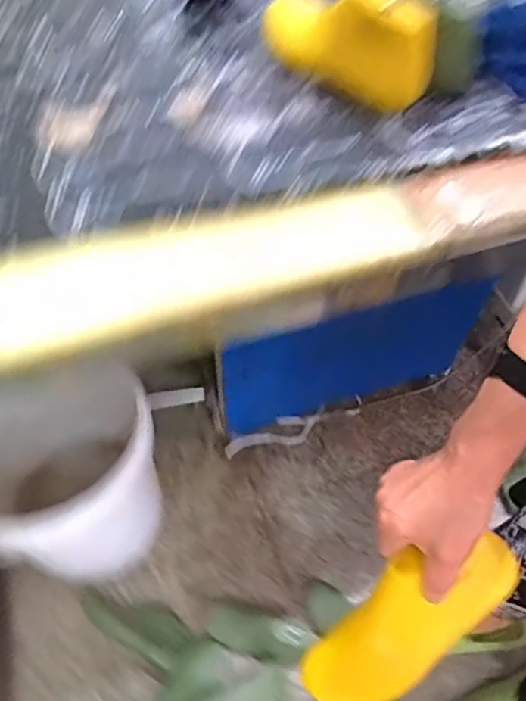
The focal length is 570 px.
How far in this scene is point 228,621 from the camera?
98.0 centimetres

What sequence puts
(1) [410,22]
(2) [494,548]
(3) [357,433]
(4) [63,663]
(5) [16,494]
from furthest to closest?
(3) [357,433] > (5) [16,494] > (4) [63,663] > (1) [410,22] > (2) [494,548]

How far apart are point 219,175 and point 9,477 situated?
753 millimetres

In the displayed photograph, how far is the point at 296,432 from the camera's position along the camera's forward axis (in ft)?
3.914

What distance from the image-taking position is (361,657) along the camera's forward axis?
450mm

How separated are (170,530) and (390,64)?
847 millimetres

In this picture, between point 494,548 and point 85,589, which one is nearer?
point 494,548

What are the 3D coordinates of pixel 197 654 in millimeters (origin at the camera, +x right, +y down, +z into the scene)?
(-111, 518, 936)

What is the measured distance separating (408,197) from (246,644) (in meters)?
0.797

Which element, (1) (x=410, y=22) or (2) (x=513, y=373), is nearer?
(2) (x=513, y=373)

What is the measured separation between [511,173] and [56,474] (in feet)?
2.972

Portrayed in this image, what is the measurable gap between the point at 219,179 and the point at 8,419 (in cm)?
71.2

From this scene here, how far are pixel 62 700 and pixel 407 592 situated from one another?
75.0cm

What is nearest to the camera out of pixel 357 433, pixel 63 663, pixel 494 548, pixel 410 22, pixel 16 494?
pixel 494 548

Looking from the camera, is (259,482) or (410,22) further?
(259,482)

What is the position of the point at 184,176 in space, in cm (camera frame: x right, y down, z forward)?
(-7.1, -15.6, 52.9)

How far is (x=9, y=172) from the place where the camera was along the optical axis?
1.761ft

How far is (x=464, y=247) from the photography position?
51.8 centimetres

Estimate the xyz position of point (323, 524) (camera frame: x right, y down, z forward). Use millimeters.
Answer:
(120, 343, 1094)

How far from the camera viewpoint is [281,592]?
1016 millimetres

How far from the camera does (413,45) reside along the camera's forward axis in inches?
21.87

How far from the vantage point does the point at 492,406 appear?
0.388 m

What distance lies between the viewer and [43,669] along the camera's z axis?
0.919 m
